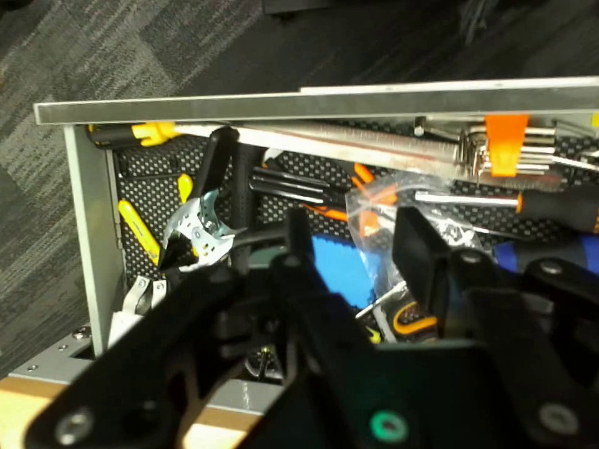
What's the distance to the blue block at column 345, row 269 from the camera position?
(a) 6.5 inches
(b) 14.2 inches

(b) 14.2 inches

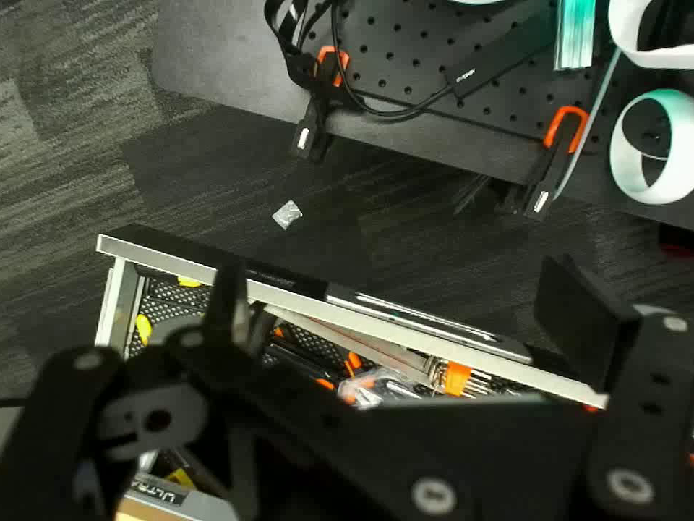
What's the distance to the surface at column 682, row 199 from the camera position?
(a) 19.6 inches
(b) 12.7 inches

(a) 19.6 inches

